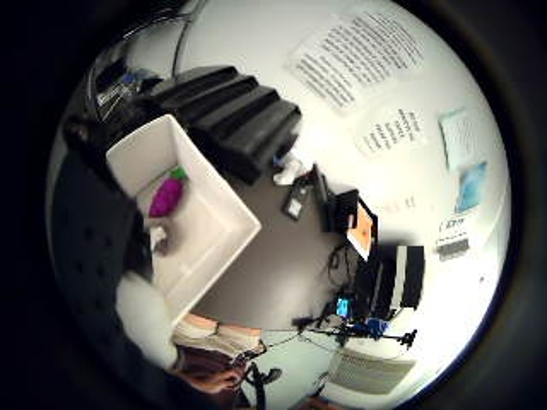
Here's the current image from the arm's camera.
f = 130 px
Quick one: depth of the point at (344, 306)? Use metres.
Maybe 0.471 m.
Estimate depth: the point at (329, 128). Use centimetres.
The point at (329, 128) sits about 47.8 cm away.
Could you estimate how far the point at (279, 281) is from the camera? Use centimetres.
About 40.3 cm.
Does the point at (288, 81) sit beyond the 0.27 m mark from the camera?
yes
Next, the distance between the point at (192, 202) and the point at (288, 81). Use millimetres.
That's roughly 550 mm.
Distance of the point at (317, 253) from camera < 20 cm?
no
